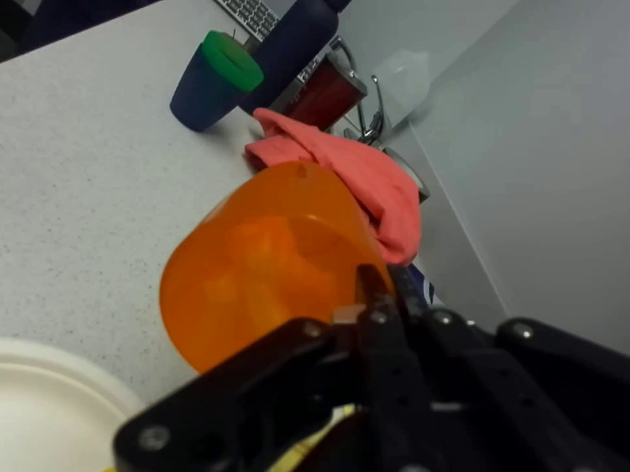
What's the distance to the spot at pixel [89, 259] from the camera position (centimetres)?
The depth is 31.4 centimetres.
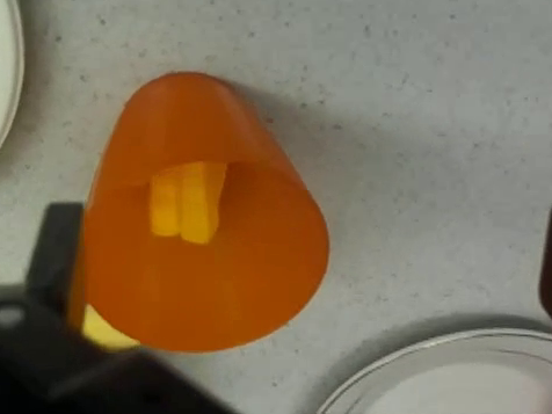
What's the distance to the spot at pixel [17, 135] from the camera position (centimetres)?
The depth is 32.0 centimetres.
